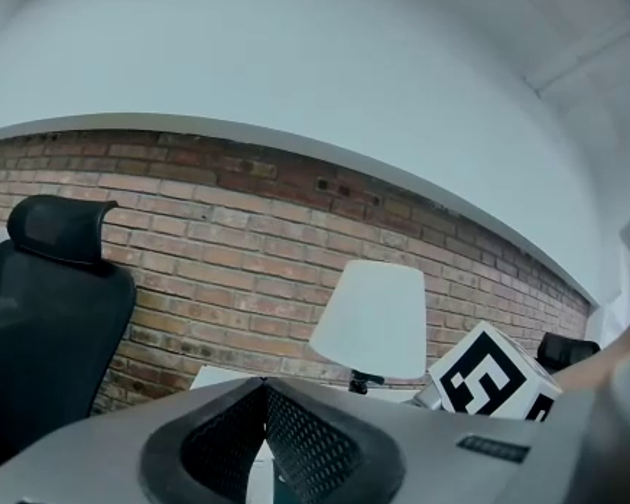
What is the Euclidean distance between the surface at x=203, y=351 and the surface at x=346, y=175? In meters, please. 0.724 m
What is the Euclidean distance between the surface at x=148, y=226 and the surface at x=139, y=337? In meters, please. 0.349 m
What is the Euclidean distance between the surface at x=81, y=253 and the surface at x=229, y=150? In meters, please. 0.508 m
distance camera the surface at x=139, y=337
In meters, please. 0.490 m
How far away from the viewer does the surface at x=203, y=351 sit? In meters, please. 0.545 m
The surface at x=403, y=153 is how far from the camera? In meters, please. 0.635 m
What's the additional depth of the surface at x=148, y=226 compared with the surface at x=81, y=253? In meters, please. 0.247 m
